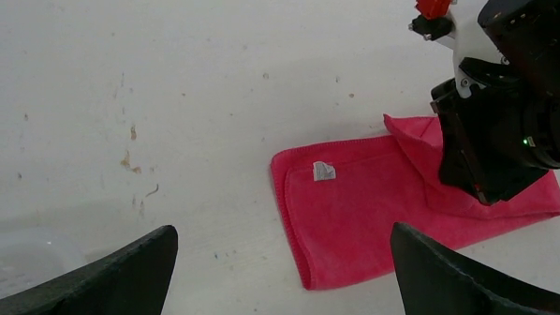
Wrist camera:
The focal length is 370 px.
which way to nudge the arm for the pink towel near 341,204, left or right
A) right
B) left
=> A
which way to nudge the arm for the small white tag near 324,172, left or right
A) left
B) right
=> B
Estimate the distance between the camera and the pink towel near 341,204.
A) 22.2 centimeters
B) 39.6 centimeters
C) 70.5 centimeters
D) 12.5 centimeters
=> B
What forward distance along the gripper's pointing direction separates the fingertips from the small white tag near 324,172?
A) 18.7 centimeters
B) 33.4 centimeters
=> A
